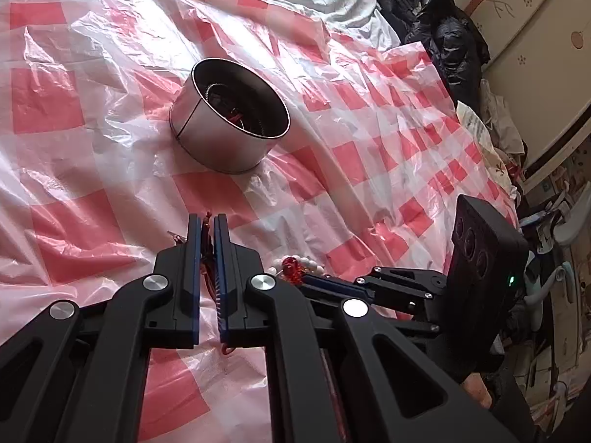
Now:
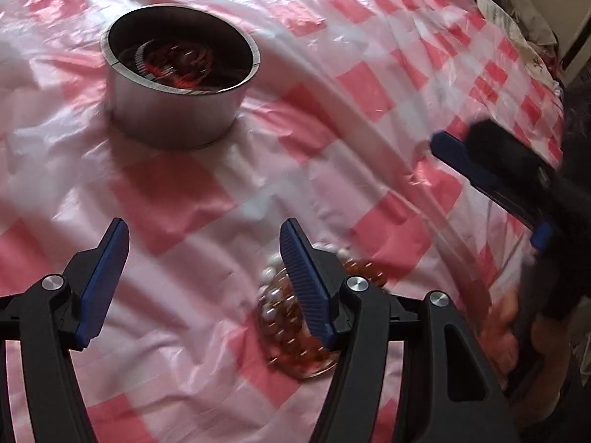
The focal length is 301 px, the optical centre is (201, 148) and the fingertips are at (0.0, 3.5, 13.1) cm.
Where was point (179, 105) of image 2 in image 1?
[239, 140]
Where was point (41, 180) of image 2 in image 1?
[125, 165]
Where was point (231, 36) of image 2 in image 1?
[272, 99]
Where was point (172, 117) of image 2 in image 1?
[228, 146]
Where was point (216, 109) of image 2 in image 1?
[257, 149]
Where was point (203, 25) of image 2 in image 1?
[253, 85]
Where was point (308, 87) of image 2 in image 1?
[313, 150]
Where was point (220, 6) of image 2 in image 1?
[261, 72]
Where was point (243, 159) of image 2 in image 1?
[264, 188]
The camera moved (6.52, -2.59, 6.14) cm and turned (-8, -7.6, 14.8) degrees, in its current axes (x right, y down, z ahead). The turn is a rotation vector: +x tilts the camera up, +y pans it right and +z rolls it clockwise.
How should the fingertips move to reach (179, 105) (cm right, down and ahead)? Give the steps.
Same point in image 1: (239, 140)
Lens distortion: small
Without the rotation = (239, 140) rotated by (8, 7.6, -14.8) degrees = (272, 82)
Parallax in x = 272 - 179 = 93 px
Pixels from centre = 272 - 201 = 71 px
Depth = (focal length * move right - pixels from centre * move ahead) / parallax = (301 * 6.52 - 71 * 6.14) / 93 = (1962.52 - 435.94) / 93 = 1526.58 / 93 = 16.4 cm
Right of the camera = (x - centre x) * depth / focal length = (179 - 201) * 16.4 / 301 = -1.2 cm
Down from the camera = (y - centre y) * depth / focal length = (105 - 148) * 16.4 / 301 = -2.3 cm
From the fingertips = (right, down, depth) - fingertips = (-1.2, -2.3, 16.4) - (0.0, 3.5, 13.1) = (-1.2, -5.8, 3.3) cm
Is that point where the fingertips would close? no
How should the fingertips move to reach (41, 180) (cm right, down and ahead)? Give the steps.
Same point in image 1: (125, 165)
Lens distortion: too large to triangulate
Depth ≈ 15.6 cm
Right of the camera ≈ -9.3 cm
Down from the camera ≈ 1.9 cm
From the fingertips = (right, down, depth) - fingertips = (-9.3, 1.9, 15.6) - (0.0, 3.5, 13.1) = (-9.3, -1.6, 2.5) cm
Is that point where the fingertips would close? no
